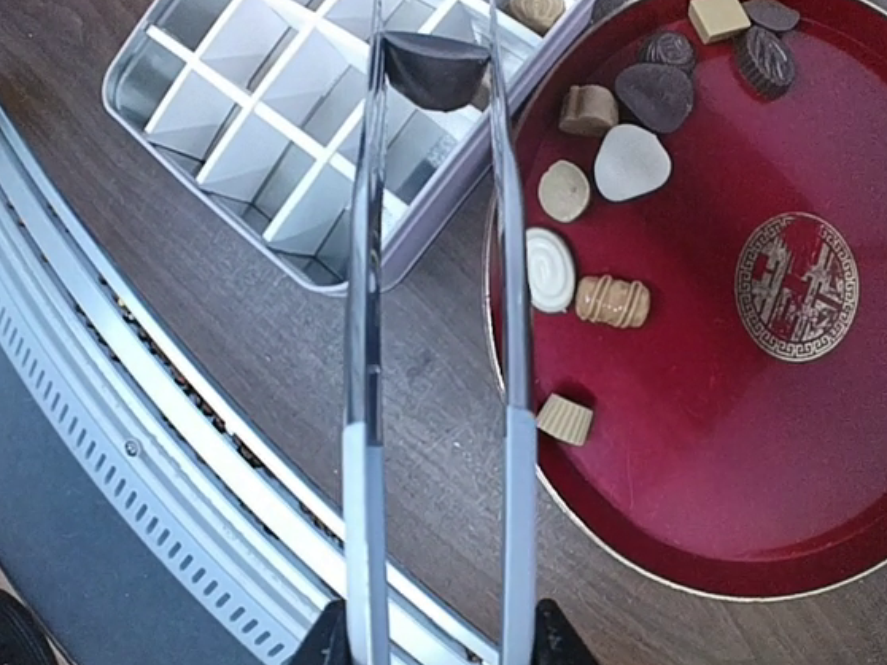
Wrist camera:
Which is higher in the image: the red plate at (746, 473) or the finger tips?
the red plate at (746, 473)
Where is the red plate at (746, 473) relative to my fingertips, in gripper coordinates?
right by 150 millimetres; down by 66 millimetres; forward by 119 millimetres
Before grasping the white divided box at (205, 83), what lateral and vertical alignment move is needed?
left by 113 millimetres; up by 108 millimetres
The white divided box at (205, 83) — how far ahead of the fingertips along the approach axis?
195 millimetres
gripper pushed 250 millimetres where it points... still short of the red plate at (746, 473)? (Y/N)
N
